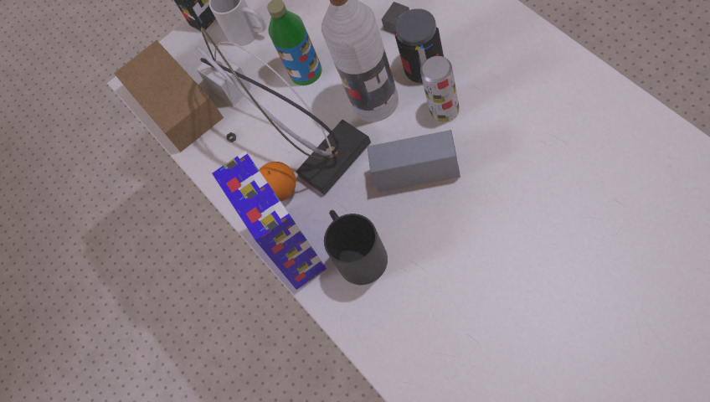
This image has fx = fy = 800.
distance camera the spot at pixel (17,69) 2.87 m
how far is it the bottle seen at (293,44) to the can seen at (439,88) 0.28 m
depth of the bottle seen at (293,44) 1.42 m
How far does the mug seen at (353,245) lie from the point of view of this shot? 1.36 m
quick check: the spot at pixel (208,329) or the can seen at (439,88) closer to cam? the can seen at (439,88)
